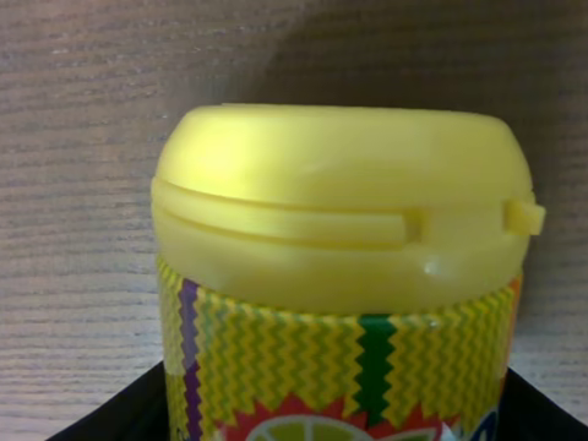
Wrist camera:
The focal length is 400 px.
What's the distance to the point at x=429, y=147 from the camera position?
5.9 centimeters.
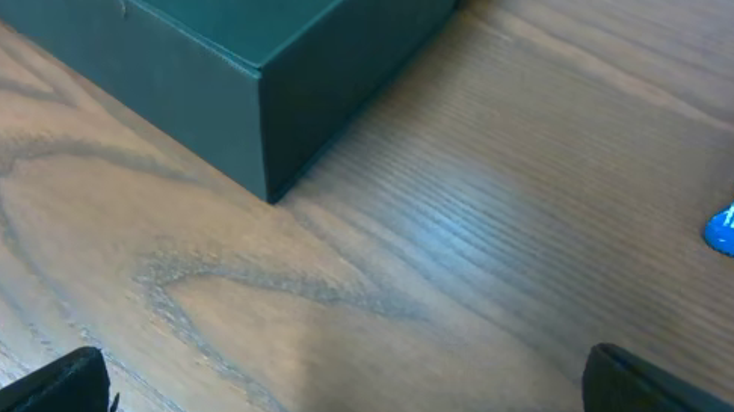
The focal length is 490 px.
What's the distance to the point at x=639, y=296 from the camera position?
21.7 centimeters.
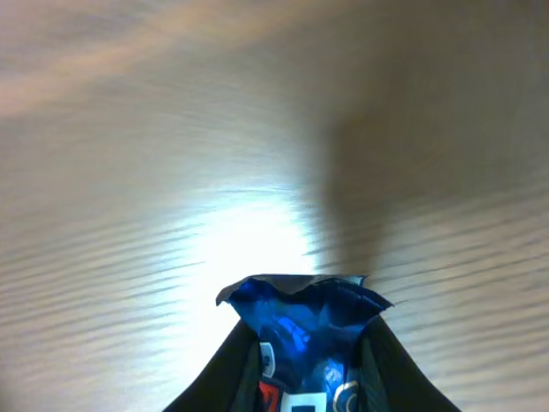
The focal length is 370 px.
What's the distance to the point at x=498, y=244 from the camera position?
11.9 centimeters.
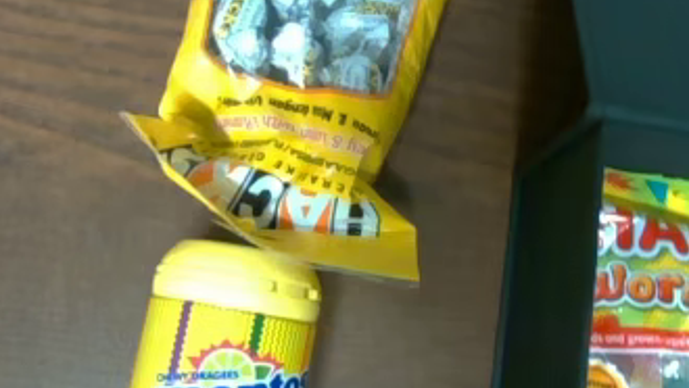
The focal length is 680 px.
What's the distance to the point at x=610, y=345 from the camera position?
24.2 centimeters.
